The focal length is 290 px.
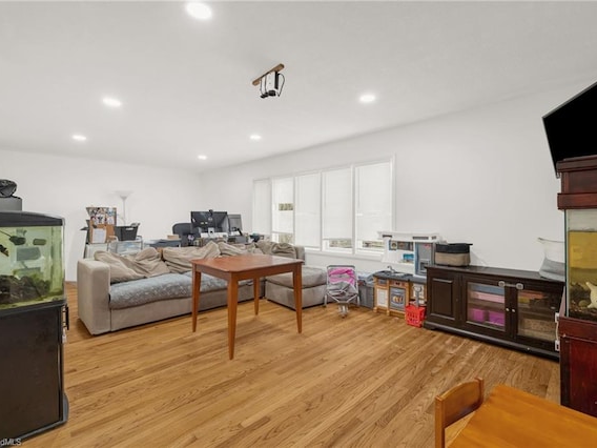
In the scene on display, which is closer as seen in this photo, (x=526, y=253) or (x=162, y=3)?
(x=162, y=3)

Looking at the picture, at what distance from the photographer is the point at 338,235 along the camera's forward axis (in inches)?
193

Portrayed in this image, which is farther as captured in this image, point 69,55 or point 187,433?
point 69,55

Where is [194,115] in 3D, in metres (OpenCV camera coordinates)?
(-1.30, -1.38, 3.79)

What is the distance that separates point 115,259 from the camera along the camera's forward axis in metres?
3.89

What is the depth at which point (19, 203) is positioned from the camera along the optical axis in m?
2.06

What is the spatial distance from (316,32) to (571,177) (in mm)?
1781

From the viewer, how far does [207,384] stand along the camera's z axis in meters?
2.24

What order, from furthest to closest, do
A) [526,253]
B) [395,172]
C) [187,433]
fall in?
[395,172] → [526,253] → [187,433]

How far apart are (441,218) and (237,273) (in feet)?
8.71

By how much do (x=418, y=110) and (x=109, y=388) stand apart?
4.03 meters

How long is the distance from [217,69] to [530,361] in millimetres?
3778

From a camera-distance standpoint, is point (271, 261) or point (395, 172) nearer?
point (271, 261)

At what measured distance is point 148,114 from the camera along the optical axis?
3.76 meters

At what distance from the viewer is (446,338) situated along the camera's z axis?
303cm

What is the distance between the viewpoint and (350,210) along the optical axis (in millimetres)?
4750

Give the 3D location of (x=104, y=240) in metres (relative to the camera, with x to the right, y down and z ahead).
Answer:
(-3.83, 0.32, 6.04)

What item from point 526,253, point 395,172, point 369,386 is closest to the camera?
point 369,386

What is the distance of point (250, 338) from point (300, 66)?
2651 millimetres

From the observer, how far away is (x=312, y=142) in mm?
4985

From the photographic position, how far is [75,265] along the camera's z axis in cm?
645

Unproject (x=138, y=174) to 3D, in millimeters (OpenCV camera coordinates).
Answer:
(-3760, -1181, 7148)

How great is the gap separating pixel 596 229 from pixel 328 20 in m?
1.89
